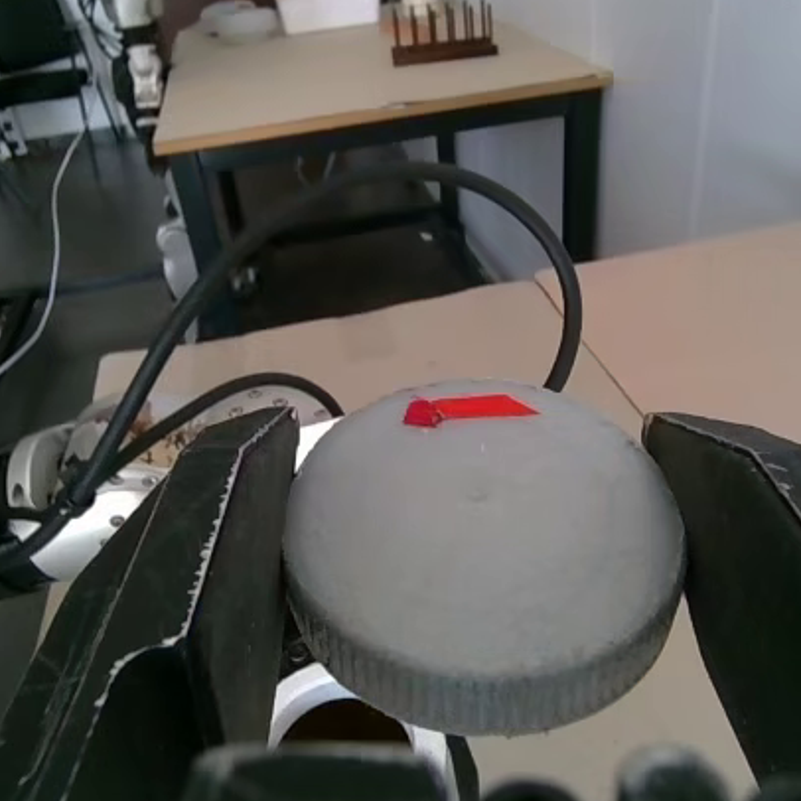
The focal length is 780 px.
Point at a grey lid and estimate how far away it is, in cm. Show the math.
Pixel: (484, 567)
Edges: (285, 557), (683, 557)
Size in the image = 683 - 285 = 398 px
Physical size ≈ 4.3 cm
Depth = focal length * physical size / size in the image = 780 * 4.3 / 398 = 8.4 cm
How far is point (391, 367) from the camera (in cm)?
62.1
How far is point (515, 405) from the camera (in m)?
0.10
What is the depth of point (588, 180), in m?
1.34
